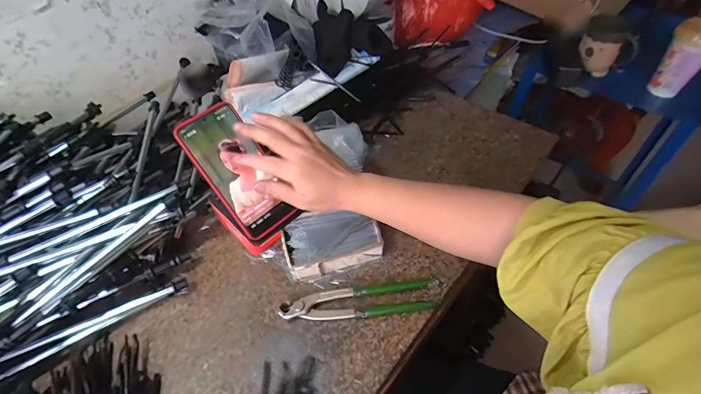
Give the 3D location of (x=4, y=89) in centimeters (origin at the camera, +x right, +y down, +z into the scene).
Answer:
(-52.5, -16.4, 56.3)

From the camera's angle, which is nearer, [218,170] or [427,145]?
[218,170]

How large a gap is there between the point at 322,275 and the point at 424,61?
55.3 cm

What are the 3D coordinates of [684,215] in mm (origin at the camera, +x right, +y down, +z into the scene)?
(953, 52, 1061)

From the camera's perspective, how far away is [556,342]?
307 millimetres

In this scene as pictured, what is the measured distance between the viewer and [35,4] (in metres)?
0.55

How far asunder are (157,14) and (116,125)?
0.22 m

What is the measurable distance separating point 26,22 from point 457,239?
682mm

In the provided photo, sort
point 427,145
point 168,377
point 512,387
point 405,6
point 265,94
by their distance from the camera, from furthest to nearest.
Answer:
point 405,6 → point 265,94 → point 427,145 → point 512,387 → point 168,377

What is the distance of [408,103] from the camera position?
71.6 cm

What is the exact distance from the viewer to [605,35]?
787mm

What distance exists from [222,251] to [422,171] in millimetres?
334

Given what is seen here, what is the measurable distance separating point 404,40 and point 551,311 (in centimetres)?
72.1

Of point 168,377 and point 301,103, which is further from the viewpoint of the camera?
point 301,103

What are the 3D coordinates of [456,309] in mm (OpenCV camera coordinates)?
(307, 326, 1078)

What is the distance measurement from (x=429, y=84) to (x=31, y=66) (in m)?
0.68

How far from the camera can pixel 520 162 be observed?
0.61m

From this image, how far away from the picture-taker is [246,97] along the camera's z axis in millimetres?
706

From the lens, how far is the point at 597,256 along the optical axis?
27.8 cm

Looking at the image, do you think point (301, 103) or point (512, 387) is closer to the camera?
point (512, 387)

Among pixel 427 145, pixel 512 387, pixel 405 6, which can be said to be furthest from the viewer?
pixel 405 6

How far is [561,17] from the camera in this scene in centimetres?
103.6

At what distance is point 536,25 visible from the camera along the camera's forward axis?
94.1 cm
